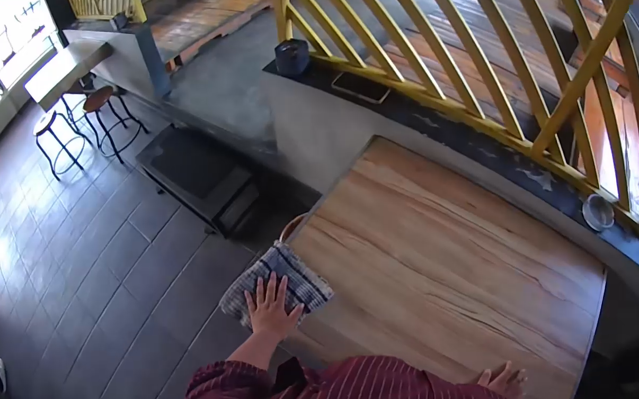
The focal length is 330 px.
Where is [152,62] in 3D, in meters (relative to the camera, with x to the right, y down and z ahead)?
(-1.063, -0.876, 1.721)

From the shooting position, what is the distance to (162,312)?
1.44m

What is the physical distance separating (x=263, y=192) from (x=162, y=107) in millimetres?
960

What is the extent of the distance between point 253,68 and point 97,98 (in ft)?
4.06

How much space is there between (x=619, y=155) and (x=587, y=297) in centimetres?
40.5

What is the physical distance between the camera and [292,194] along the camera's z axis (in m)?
1.82

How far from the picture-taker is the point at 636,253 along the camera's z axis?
60.0cm

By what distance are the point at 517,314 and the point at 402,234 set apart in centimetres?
34.3

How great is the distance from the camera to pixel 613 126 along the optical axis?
0.54m

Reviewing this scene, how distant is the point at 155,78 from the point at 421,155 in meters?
1.77

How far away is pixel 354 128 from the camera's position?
1.03m

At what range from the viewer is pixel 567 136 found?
3.353 ft

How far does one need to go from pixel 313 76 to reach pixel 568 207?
86.2cm

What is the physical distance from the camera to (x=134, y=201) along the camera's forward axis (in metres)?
1.97

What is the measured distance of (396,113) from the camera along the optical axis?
911mm

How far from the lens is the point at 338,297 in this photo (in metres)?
0.68

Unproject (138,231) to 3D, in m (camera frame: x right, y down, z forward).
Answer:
(-1.162, 0.164, 1.832)

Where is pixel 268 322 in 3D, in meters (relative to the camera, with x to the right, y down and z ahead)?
(-0.113, 0.254, 0.643)
